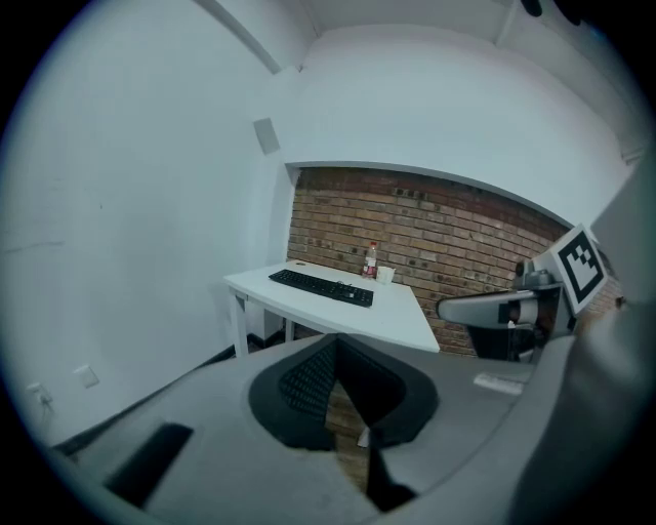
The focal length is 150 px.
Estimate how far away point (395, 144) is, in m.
0.668
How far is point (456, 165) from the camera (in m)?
0.602
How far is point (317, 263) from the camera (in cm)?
108.3
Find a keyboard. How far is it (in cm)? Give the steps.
Pixel: (321, 287)
Endpoints: (271, 274), (372, 299)
Apparent size = √((372 - 271)² + (299 - 274)²) = 104 px
Real size ≈ 43.6 cm
Depth = focal length × real size / apparent size = 150 × 43.6 / 104 = 62.9 cm
